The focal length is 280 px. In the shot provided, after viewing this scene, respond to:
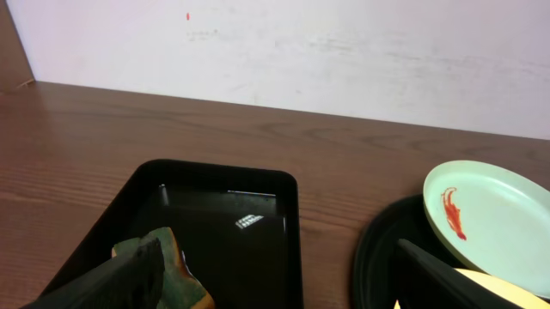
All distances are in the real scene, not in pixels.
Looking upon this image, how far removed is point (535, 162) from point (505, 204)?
0.853 ft

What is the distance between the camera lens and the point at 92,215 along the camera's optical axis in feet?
1.012

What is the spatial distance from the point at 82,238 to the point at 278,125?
35.8 centimetres

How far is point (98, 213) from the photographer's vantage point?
31.3 cm

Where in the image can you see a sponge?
[168,257]

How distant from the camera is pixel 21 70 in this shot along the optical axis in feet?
1.912

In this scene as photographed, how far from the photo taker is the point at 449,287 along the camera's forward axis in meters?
0.065

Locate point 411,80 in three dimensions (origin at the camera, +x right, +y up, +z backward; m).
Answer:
(0.273, 0.153, -0.566)

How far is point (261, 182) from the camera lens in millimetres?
349

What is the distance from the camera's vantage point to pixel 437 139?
0.563m

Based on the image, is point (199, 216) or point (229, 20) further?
point (229, 20)

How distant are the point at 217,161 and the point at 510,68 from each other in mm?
590

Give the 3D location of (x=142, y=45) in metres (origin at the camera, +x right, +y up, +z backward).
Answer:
(-0.274, 0.221, -0.561)

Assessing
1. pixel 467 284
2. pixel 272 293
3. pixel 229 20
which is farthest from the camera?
pixel 229 20

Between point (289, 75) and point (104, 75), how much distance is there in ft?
1.308

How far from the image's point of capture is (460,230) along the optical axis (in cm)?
32.1

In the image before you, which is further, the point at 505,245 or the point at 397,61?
the point at 397,61

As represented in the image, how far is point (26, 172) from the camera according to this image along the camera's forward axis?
0.356m

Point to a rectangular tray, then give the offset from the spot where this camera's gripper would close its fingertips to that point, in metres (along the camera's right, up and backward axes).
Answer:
(215,214), offset (-0.071, -0.035, -0.230)
